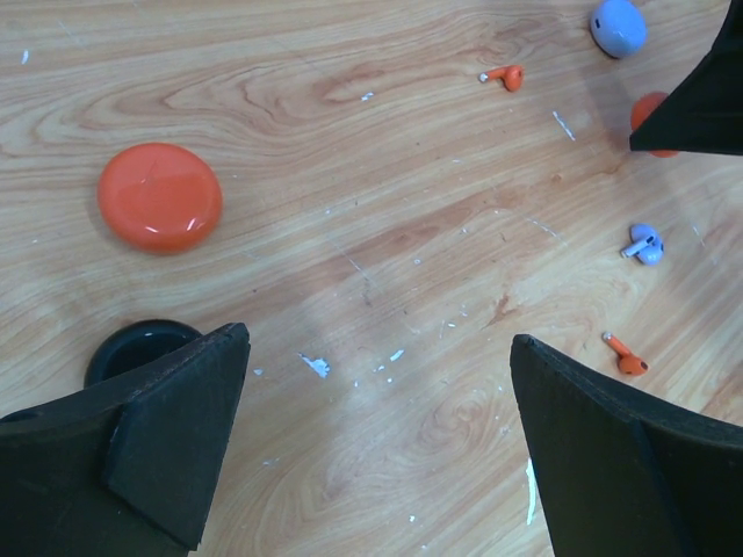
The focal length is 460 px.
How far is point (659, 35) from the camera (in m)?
0.417
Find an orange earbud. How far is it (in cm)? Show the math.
Location: (512, 74)
Edges: (478, 78), (523, 78)
Size in the image = 523 - 478 = 45 px
Real size ≈ 3.1 cm
Depth = focal length × real size / size in the image = 460 × 3.1 / 45 = 31.7 cm
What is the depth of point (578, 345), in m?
0.286
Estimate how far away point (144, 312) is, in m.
0.194
